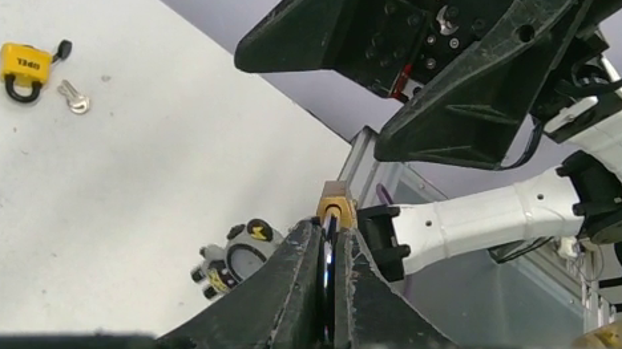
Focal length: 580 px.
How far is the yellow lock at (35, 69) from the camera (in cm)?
62.5
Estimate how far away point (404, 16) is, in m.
0.286
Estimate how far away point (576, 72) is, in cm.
36.4
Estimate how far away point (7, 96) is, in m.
0.608
